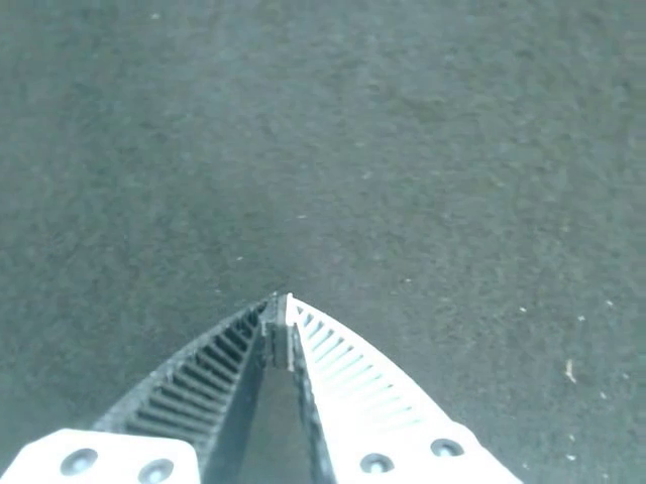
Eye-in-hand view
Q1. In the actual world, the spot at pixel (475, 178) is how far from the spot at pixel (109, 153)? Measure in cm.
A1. 12.3 centimeters.

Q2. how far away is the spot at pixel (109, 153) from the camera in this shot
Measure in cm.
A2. 15.6 centimeters.

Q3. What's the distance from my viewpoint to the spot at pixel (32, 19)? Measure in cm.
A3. 15.9 centimeters.

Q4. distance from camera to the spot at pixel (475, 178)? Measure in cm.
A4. 14.8 centimeters.

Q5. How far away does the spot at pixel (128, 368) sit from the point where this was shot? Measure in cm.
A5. 15.9 centimeters.

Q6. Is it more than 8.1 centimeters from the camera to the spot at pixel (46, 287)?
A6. Yes.

